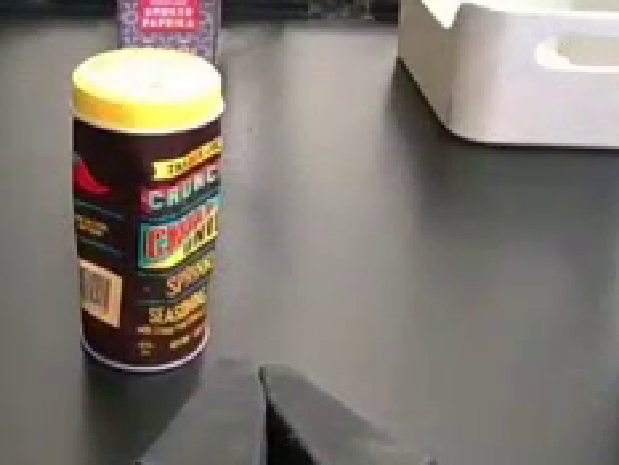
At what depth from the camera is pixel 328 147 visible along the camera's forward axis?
0.530 metres

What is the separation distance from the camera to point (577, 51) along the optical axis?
0.530 m

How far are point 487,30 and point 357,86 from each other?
0.137m

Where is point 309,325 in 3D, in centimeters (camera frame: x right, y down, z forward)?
(-0.1, 3.9, 36.6)

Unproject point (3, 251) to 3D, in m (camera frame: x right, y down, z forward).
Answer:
(-0.143, 0.009, 0.387)

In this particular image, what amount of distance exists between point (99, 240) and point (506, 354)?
172 mm

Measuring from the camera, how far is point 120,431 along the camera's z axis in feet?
0.967

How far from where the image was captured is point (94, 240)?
0.983 ft

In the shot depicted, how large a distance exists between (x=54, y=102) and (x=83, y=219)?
27.7cm

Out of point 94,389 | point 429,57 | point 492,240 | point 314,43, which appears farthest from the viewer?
point 314,43

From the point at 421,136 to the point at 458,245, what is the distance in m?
0.133

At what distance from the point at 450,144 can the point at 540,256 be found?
0.133 metres

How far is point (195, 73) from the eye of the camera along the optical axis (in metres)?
0.285

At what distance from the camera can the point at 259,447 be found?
0.264ft

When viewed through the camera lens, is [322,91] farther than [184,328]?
Yes

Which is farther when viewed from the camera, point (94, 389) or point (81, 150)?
point (94, 389)

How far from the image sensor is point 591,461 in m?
0.315

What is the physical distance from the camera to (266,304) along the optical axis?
0.376 meters

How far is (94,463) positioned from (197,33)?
354 millimetres

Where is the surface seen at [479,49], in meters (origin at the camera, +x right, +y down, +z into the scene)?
(0.095, -0.105, 0.518)

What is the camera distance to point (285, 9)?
2.541ft

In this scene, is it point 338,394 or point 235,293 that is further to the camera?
point 235,293

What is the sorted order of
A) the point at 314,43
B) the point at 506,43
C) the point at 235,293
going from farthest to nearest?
the point at 314,43 → the point at 506,43 → the point at 235,293
